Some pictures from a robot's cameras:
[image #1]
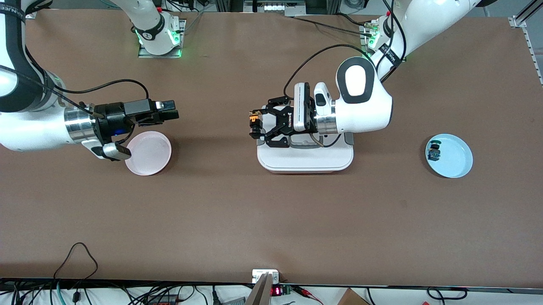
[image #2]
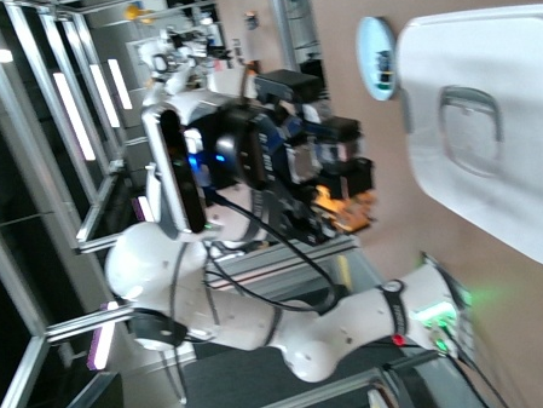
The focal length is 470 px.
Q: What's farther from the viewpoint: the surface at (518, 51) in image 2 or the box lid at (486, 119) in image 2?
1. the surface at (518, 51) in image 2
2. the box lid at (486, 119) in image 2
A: 2
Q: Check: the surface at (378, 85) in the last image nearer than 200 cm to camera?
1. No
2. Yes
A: 2
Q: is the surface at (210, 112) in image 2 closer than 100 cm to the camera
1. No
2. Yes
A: 2
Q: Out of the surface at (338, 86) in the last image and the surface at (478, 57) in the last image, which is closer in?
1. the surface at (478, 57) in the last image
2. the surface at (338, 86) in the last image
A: 1
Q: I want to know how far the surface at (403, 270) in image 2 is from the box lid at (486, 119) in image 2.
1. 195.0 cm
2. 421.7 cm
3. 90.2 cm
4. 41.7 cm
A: 3
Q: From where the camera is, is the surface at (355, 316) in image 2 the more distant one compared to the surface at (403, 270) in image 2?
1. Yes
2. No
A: 2
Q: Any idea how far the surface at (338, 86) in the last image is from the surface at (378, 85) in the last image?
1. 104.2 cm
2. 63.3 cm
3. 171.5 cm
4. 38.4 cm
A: 4
